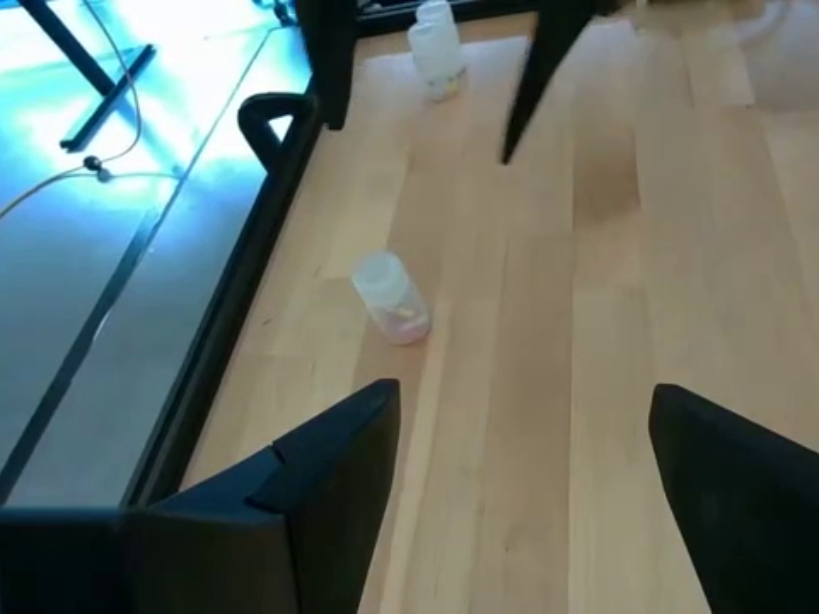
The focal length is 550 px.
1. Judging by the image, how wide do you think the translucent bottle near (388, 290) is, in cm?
I'd put it at 3.1 centimeters.
